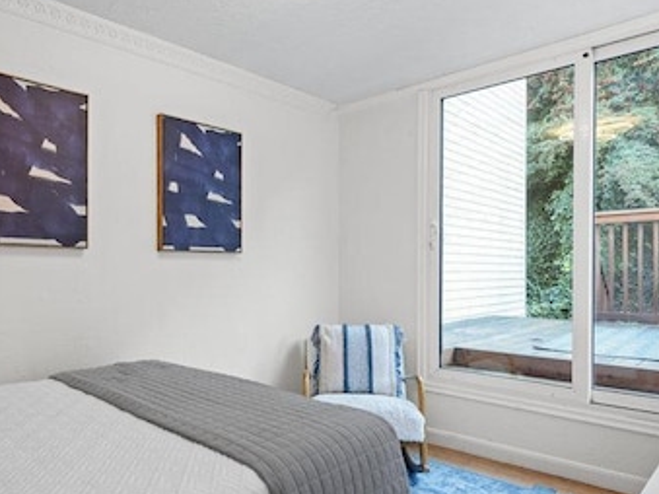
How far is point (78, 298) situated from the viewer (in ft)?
7.71

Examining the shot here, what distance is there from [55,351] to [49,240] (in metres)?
0.54

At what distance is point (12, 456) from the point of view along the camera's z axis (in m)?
1.20

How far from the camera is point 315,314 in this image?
386cm

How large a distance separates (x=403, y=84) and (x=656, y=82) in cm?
136

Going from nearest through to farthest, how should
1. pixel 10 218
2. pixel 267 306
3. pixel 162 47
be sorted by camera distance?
1. pixel 10 218
2. pixel 162 47
3. pixel 267 306

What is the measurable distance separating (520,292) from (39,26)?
3123mm

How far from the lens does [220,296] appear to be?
3.09 metres

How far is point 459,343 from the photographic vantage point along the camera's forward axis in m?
3.73

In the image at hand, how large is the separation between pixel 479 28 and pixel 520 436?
2355 mm

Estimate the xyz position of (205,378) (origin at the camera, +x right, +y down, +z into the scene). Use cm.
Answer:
(-54, 57, 210)

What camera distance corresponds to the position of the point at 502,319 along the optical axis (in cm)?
362

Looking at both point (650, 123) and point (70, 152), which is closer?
point (70, 152)

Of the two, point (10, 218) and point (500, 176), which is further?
point (500, 176)

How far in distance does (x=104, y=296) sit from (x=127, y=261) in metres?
0.23

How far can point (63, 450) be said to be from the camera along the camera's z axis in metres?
1.27

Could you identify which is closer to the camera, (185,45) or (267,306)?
(185,45)

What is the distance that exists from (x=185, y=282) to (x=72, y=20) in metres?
1.47

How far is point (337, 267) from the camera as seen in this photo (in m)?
4.10

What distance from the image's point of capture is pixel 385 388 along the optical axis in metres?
3.29

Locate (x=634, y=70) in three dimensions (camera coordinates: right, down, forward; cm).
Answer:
(156, -91, 318)

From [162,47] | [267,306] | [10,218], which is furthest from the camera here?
[267,306]

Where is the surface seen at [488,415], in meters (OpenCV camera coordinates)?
(0.97, 1.08, 3.46)
